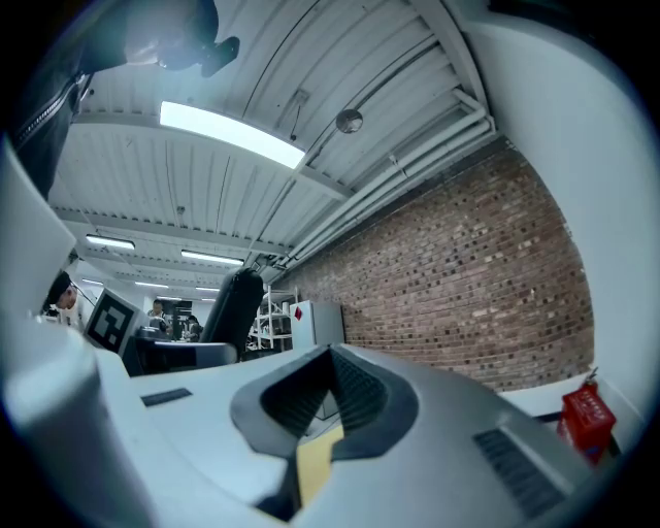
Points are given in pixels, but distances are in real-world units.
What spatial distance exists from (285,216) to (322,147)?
1.248m

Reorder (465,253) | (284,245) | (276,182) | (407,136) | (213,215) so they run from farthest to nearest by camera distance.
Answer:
(284,245), (213,215), (276,182), (407,136), (465,253)

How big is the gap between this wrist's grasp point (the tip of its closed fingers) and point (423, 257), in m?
1.627

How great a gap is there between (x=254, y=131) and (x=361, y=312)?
2.129 meters

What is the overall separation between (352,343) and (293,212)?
6.902ft

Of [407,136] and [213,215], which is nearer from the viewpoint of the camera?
[407,136]

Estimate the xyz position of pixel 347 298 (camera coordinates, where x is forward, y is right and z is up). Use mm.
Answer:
(2156, 211, -465)

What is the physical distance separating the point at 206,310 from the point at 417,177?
6011 mm

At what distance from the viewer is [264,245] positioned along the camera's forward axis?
2.918 m

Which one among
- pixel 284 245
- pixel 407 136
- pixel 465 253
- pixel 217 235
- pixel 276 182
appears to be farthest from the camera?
pixel 284 245

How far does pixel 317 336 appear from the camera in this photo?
1.741 meters

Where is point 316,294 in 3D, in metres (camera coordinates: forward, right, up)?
(2.717, -0.282, -0.512)

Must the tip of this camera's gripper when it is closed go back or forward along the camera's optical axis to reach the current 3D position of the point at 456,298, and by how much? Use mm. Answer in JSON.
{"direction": "forward", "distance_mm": 1043}

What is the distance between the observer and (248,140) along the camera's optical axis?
0.900m

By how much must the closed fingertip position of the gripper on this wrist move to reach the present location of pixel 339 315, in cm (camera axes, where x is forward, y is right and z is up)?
(200.9, 11.5, -63.9)

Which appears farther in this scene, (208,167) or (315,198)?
(315,198)

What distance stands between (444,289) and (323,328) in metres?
1.408

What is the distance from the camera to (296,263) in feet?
10.821

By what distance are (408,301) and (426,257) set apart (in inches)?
19.10

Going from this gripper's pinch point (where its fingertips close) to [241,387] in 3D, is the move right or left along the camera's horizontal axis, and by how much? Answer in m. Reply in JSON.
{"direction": "left", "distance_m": 0.036}

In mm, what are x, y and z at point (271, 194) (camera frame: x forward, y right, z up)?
(1889, -801, 947)

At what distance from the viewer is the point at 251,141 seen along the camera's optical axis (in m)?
0.912

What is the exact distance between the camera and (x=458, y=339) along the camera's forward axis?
106.7 centimetres

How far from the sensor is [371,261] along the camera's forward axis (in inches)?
75.56

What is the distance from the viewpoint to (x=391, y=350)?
1.534 metres

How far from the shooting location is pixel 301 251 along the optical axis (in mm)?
2757

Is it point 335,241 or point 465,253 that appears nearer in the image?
point 465,253
